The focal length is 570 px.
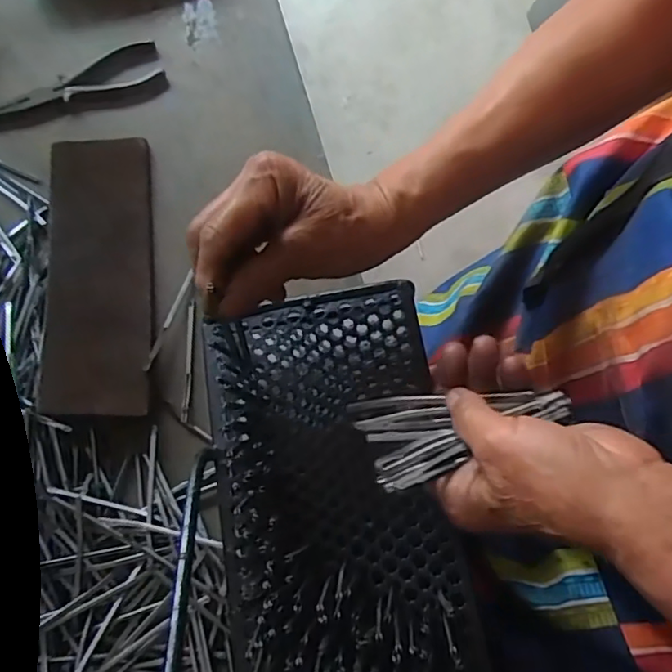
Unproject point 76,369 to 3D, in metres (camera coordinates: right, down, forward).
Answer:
(-0.205, 0.026, 0.451)

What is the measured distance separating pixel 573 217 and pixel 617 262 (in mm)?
111

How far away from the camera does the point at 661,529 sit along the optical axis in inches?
9.00

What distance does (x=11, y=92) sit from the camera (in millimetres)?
551

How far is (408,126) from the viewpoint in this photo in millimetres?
1091

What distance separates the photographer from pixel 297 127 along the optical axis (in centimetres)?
52.3

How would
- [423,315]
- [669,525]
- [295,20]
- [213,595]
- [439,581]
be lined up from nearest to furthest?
[669,525], [439,581], [213,595], [423,315], [295,20]

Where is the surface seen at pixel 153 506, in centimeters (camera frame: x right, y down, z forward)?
(-14.0, 13.1, 43.8)

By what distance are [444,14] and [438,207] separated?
1009 millimetres

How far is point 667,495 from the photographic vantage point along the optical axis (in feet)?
0.783

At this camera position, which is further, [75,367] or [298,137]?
[298,137]

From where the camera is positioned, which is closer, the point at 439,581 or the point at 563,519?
the point at 563,519

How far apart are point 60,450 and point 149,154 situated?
269mm

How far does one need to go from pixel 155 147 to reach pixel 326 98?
0.690 m

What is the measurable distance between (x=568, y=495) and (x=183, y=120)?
464 millimetres

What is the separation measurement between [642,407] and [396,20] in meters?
1.089

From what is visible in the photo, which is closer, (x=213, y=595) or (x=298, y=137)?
(x=213, y=595)

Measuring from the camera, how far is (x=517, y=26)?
3.609ft

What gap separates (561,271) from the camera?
391 millimetres

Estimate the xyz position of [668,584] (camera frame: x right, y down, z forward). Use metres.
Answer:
(0.129, 0.097, 0.222)

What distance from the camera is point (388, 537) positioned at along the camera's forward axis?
0.350m

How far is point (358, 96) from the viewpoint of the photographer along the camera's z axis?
3.694ft

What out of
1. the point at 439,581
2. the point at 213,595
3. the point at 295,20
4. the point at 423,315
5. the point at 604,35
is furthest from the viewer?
the point at 295,20
